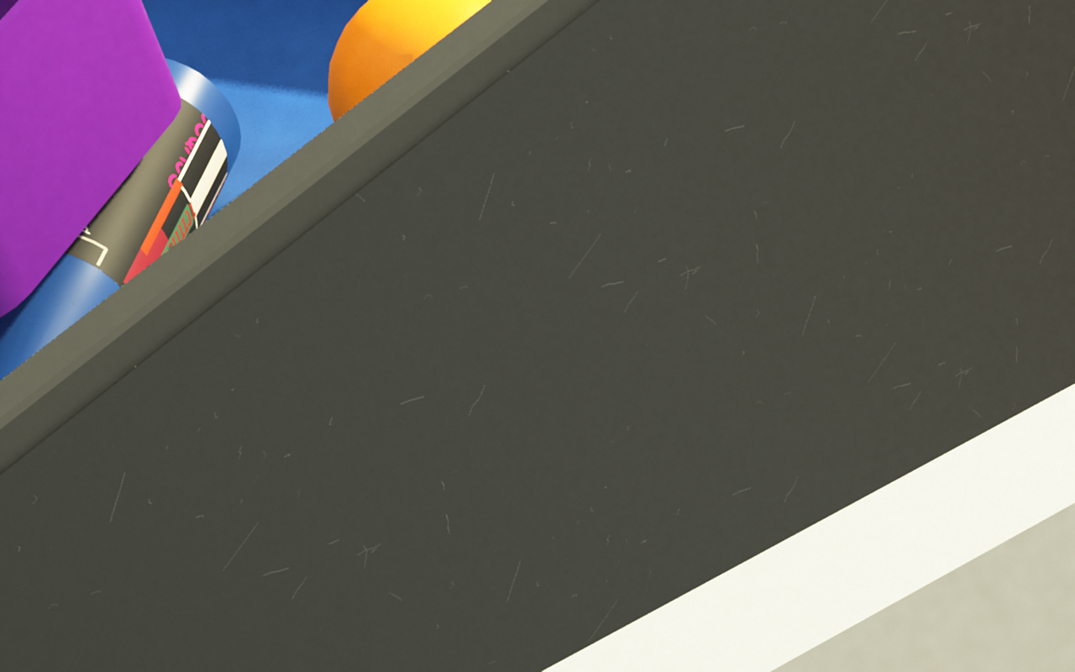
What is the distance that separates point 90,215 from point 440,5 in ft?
0.49

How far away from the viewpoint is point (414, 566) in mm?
774

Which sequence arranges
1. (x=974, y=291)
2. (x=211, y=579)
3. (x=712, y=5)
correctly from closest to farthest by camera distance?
(x=211, y=579) → (x=712, y=5) → (x=974, y=291)

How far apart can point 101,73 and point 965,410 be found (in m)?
0.50

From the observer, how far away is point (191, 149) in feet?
4.68

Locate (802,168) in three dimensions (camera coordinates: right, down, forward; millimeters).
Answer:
(52, -33, 832)

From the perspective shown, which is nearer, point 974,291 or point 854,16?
point 854,16

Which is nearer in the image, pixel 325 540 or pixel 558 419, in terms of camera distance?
pixel 325 540

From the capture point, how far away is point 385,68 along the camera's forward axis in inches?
55.96

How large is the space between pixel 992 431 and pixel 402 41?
79.1 centimetres

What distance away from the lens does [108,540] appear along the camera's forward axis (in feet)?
2.27

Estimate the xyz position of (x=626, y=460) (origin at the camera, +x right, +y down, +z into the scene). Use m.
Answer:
(0.017, 0.024, 0.822)

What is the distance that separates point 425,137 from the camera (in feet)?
2.37

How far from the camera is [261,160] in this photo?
4.896ft

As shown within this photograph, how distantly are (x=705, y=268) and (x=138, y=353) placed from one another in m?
0.17

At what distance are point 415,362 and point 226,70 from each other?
0.80 metres

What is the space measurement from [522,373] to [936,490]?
0.505 feet

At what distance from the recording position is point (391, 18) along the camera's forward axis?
142.7 centimetres

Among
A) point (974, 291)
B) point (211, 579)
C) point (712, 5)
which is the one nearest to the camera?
point (211, 579)

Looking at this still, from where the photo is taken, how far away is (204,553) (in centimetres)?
71.7

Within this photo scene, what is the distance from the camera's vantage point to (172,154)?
141.8cm

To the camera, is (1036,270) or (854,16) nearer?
(854,16)

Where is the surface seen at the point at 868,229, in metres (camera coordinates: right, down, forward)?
(0.067, -0.022, 0.865)
